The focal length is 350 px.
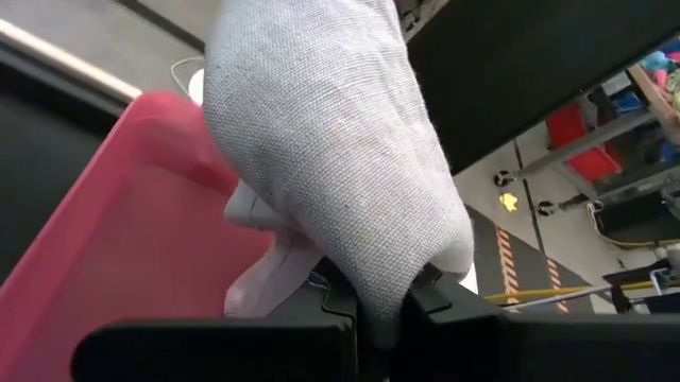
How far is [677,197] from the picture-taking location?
122.77 inches

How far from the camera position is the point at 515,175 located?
2.487 metres

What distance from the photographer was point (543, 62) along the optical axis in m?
1.141

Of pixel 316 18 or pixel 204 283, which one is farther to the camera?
pixel 204 283

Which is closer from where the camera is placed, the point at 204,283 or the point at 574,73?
the point at 204,283

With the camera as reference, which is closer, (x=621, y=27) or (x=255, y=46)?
(x=255, y=46)

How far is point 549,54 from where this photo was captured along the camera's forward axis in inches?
44.21

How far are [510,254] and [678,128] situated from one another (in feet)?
3.683

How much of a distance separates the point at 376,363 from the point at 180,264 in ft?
0.559

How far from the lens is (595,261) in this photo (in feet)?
9.510

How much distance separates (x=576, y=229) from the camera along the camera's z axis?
9.752 feet

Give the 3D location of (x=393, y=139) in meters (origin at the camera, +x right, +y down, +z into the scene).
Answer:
(0.014, -0.012, 0.090)

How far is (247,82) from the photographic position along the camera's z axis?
0.084m

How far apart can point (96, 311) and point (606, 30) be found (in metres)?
1.383

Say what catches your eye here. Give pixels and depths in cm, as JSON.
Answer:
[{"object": "light grey towel", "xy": [419, 260], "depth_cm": 7.9}]

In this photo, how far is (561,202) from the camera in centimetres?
285.2

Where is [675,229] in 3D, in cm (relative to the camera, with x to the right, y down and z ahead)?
(301.6, 38.1, 306.7)

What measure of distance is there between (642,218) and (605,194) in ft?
3.277
